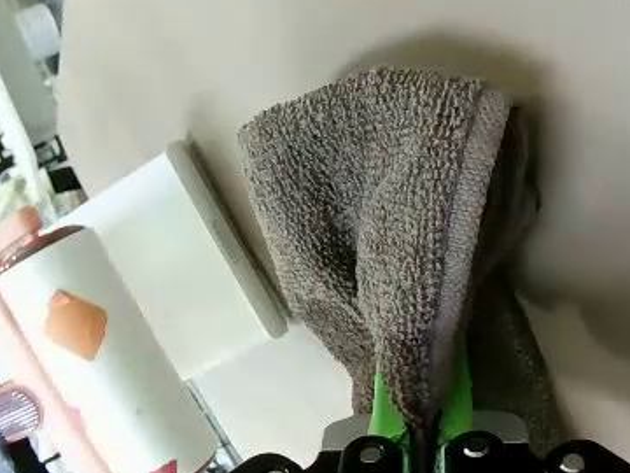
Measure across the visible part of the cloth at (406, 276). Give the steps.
Physical span ≈ 7.1 cm
Endpoints: (369, 70), (433, 422)
Span in pixels = √((433 − 369)² + (422 − 70)²) = 358 px
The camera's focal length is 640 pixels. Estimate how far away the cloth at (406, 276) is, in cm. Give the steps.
Distance = focal length × physical span / span in pixels = 640 × 7.1 / 358 = 12.7 cm
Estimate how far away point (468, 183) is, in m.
0.109
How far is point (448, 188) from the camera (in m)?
0.111
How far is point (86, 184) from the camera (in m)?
0.676
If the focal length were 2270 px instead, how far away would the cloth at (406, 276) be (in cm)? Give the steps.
Distance = focal length × physical span / span in pixels = 2270 × 7.1 / 358 = 45.0 cm
